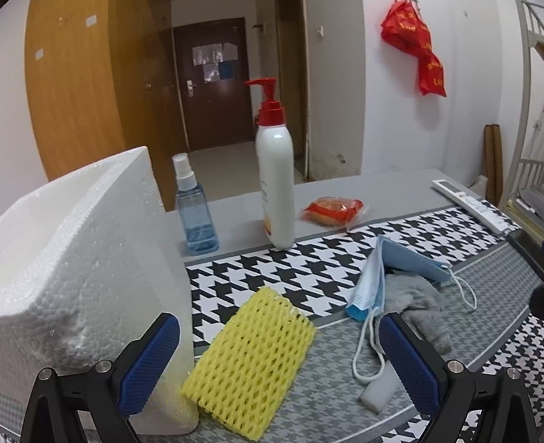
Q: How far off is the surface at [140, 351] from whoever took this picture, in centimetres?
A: roughly 7.1 cm
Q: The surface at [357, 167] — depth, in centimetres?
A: roughly 138.4 cm
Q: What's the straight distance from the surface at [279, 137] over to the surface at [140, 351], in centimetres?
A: roughly 22.2 cm
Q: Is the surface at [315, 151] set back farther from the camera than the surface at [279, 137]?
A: yes
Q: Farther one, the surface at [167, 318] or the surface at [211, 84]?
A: the surface at [211, 84]
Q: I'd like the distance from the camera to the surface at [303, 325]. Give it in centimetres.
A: roughly 18.7 cm
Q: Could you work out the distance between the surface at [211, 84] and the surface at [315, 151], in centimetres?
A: roughly 222.0 cm
